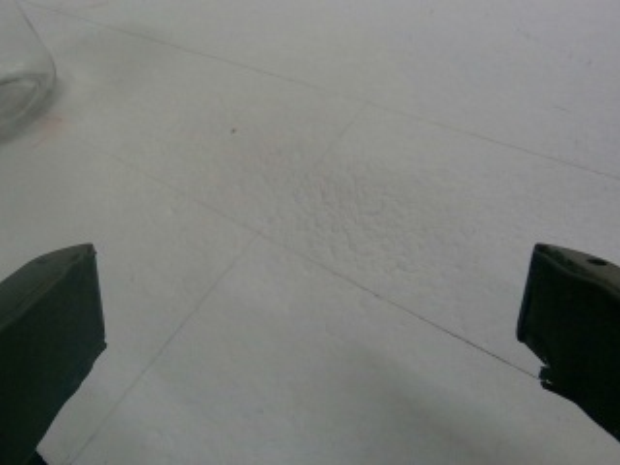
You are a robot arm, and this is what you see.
Along the camera's viewing axis, the point at column 334, row 51 is ten inches out.
Measured from the camera, the point at column 126, row 157 is eight inches away.
Seen from the camera, the point at column 200, row 281 lies at a depth of seven inches.
The point at column 411, row 146 and the point at column 334, row 51 are three inches apart.
Along the camera's viewing axis, the point at column 41, row 231 is seven inches out.
The range from the camera to the point at column 411, row 146 is eight inches.
In this image, the depth of the point at column 134, row 161 is roughly eight inches.
